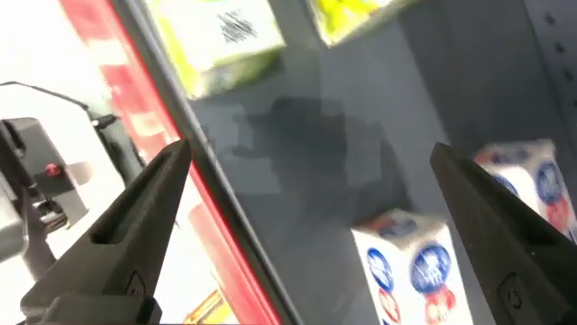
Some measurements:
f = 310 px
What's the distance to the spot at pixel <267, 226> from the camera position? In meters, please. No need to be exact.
0.19 m
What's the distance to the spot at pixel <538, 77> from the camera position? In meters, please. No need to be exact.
0.27 m
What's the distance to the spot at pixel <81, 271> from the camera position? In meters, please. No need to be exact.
0.07 m
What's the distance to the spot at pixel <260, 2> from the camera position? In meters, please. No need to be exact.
0.13 m
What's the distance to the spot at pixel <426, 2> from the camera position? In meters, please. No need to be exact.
0.23 m
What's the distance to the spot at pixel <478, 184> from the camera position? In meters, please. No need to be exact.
0.10 m
